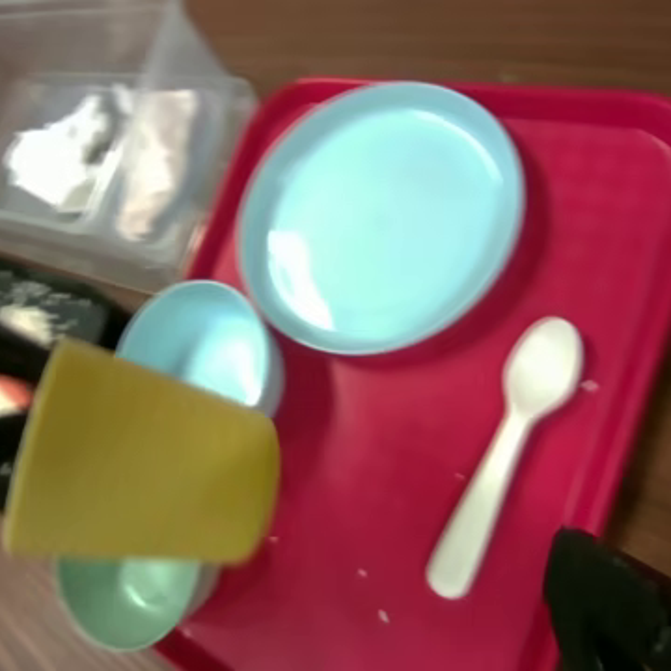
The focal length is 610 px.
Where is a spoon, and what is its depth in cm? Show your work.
Position in the image: (545, 364)
Opposite edges: (433, 589), (568, 321)
Size in pixels = √((568 − 433)² + (589 − 321)²) = 300 px
True size ≈ 15.9 cm
Distance from the camera = focal length × true size / size in pixels = 610 × 15.9 / 300 = 32.3 cm
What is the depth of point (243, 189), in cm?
45.9
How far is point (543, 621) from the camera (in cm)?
29.7
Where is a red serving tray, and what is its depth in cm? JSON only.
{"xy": [328, 606], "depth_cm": 35.2}
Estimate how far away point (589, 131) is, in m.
0.349
